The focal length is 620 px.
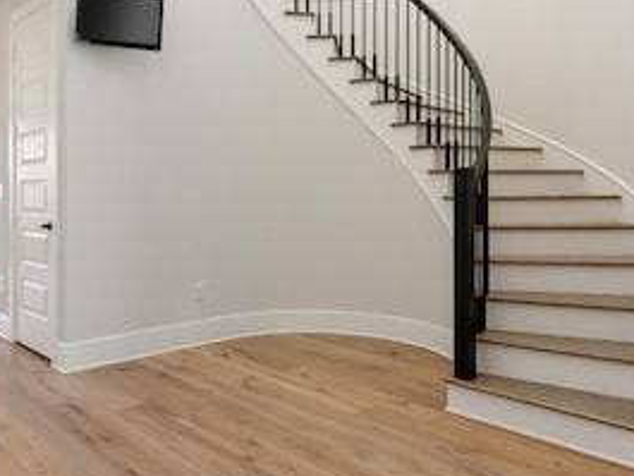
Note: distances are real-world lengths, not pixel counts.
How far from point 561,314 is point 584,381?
0.41 m

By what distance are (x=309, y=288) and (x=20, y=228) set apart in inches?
86.1

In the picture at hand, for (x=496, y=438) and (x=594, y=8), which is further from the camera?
(x=594, y=8)

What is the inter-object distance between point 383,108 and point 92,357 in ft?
8.73

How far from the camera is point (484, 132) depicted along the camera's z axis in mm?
3453

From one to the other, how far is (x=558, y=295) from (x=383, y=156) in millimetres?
1619

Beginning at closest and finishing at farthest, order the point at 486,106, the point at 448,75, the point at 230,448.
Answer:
1. the point at 230,448
2. the point at 486,106
3. the point at 448,75

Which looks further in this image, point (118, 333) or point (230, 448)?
point (118, 333)

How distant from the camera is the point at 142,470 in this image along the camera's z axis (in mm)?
2502

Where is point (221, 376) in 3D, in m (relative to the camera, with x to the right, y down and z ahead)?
(-0.59, 0.81, 3.72)

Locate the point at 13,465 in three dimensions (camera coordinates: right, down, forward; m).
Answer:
(-1.24, 0.91, 2.49)

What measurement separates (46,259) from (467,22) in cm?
408

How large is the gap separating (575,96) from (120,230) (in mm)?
3516

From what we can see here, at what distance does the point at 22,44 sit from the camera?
422 cm

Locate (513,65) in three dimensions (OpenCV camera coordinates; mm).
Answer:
(1628, -1469, 5220)

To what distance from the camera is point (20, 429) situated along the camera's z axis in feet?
9.37

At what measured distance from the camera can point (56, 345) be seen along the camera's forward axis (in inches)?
150

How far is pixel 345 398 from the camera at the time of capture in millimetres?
3391

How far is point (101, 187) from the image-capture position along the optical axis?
3867 mm

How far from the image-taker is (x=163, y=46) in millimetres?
4109

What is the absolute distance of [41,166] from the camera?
4.02m

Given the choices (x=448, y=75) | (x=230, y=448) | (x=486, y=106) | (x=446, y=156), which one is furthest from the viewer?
(x=448, y=75)

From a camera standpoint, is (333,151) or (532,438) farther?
(333,151)
